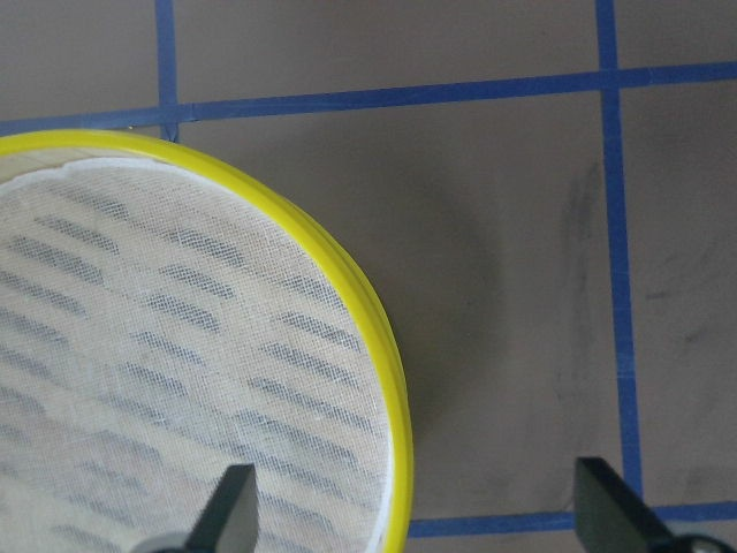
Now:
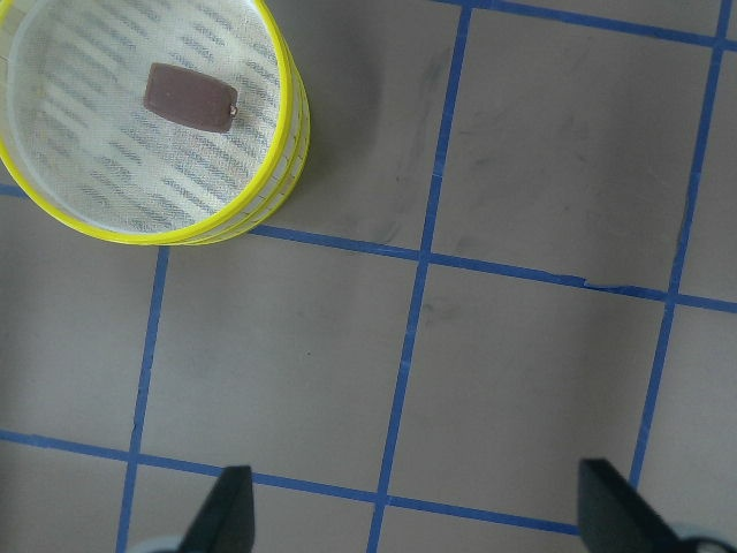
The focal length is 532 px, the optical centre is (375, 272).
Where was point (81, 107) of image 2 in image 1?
out of view
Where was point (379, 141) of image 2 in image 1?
[514, 341]
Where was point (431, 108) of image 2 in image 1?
[589, 269]
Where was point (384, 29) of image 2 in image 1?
[480, 158]
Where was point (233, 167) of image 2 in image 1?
[302, 524]
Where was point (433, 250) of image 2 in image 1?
[649, 501]
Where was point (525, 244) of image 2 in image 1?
out of view
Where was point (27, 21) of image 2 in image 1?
out of view
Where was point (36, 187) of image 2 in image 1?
out of view
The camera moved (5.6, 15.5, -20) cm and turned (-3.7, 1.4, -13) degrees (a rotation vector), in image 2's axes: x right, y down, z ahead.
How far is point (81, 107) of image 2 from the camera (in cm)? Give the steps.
Same point in image 1: out of view, so can't triangulate
Depth ≈ 40.4 cm
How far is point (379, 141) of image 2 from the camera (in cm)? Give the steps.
Same point in image 1: (514, 341)
Lens distortion: small
Corrected for the turn = (514, 341) rotated by (3.7, -1.4, 13) degrees = (484, 334)
Disparity in y = 334 - 141 = 193 px
Pixels from centre = 334 - 272 = 62 px
Depth = (focal length * move down - pixels from centre * move ahead) / disparity = (532 * 15.5 - 62 * (-20)) / 193 = (8246 - (-1240)) / 193 = 9486 / 193 = 49.2 cm
